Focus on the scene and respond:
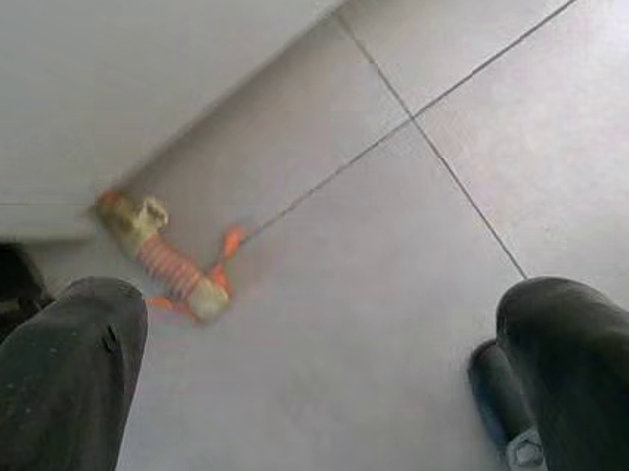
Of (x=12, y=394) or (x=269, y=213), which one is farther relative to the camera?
(x=269, y=213)

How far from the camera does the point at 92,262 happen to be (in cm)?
71.9

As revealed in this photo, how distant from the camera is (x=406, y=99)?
65.3 cm

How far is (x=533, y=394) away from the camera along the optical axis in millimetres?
93

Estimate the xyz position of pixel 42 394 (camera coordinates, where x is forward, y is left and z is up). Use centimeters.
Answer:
(6.4, 3.0, -1.7)

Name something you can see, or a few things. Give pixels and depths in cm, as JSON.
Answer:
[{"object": "tiled floor", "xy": [579, 84], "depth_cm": 61.8}]

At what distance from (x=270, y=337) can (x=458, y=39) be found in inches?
14.74

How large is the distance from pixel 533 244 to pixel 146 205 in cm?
42.3

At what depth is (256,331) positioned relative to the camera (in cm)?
67.8

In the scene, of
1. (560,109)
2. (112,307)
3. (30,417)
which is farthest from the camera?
(560,109)

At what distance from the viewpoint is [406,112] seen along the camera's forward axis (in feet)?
2.142

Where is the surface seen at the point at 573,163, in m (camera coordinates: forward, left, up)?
(0.619, -0.259, 0.072)

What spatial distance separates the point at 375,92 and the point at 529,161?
0.175 m

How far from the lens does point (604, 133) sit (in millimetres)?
612

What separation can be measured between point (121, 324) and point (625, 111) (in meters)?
0.633

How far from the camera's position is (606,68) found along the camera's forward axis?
0.613m

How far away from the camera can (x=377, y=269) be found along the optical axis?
2.164ft

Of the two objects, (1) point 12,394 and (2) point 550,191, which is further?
(2) point 550,191
